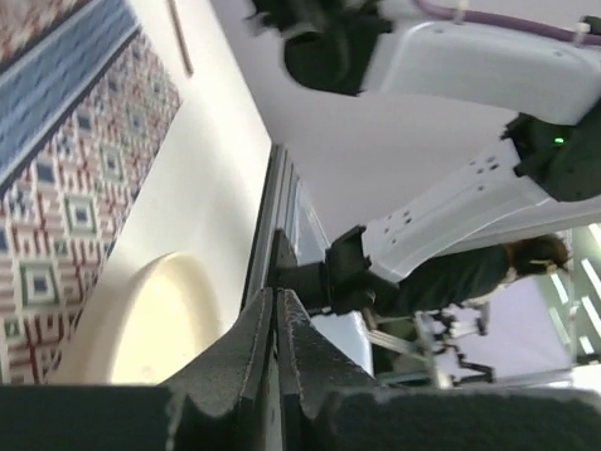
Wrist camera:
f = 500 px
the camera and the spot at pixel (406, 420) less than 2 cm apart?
No
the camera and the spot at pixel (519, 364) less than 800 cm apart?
Yes
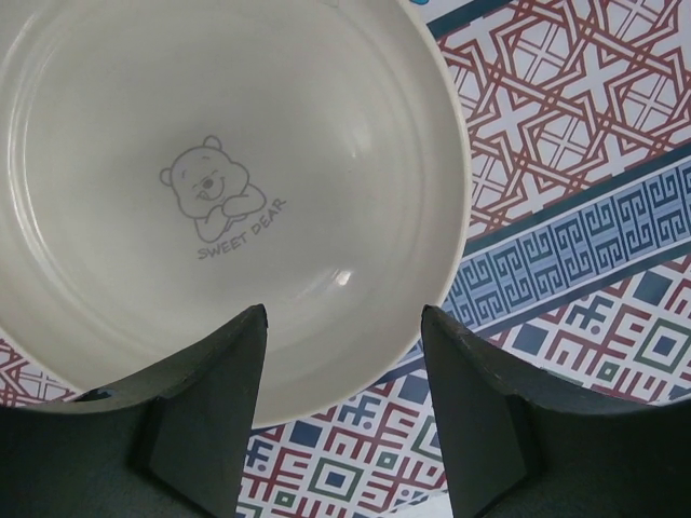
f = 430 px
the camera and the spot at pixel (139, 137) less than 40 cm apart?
Yes
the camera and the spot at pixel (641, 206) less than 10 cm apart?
No
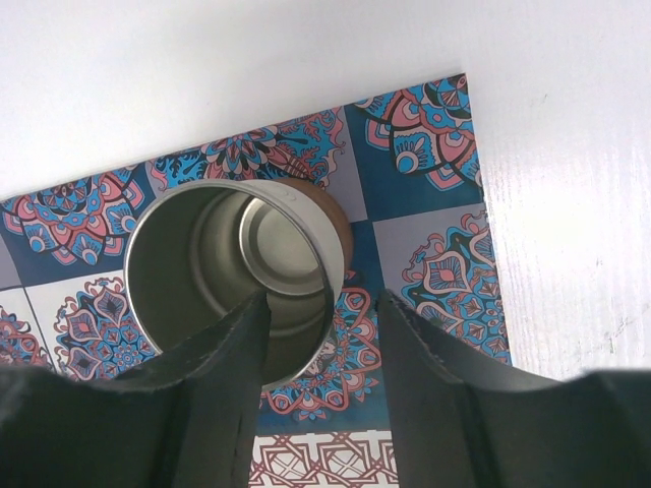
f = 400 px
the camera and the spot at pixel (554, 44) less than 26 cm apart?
Yes
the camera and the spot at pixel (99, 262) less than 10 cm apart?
No
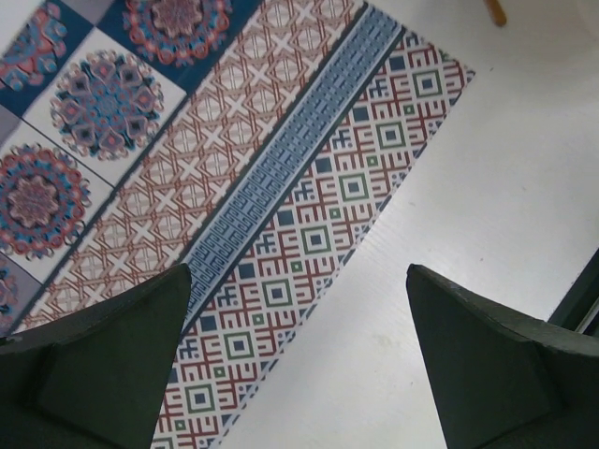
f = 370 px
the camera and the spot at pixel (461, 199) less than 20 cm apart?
No
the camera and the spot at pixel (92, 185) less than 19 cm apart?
No
